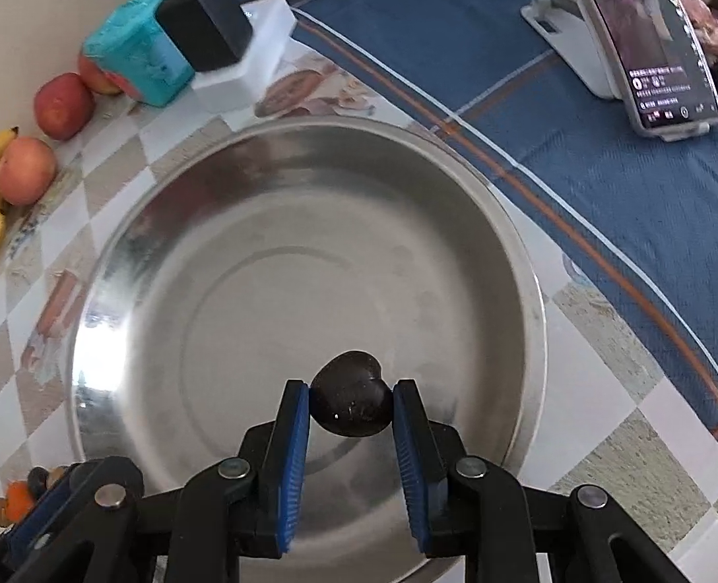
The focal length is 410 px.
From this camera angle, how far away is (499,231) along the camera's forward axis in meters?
0.144

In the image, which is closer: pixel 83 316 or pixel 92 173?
pixel 83 316

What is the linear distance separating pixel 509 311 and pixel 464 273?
0.032 meters

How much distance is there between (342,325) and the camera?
0.601ft

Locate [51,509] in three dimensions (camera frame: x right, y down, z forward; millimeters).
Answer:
(-111, 80, 99)

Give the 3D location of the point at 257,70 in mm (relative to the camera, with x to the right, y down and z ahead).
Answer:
(-71, -156, 247)

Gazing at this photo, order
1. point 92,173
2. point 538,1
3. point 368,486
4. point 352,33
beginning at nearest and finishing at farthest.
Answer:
point 368,486
point 538,1
point 352,33
point 92,173

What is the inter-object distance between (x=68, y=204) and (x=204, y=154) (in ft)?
0.622

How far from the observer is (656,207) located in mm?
160

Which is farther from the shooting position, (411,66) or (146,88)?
(146,88)

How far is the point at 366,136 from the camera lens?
0.180m

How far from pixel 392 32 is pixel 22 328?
377 mm

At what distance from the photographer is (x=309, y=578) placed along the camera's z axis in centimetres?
13.0

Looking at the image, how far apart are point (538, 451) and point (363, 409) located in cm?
8.0

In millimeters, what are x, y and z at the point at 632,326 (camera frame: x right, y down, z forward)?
(119, 15, 146)

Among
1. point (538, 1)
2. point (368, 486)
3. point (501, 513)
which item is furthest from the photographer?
point (538, 1)

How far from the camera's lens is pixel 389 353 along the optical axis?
17.3cm

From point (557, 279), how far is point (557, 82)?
0.133 metres

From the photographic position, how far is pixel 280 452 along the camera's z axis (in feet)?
0.283

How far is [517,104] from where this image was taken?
20.2 centimetres

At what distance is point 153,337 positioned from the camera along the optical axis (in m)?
0.208

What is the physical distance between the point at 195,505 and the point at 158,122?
31.7cm

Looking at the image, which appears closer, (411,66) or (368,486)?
(368,486)
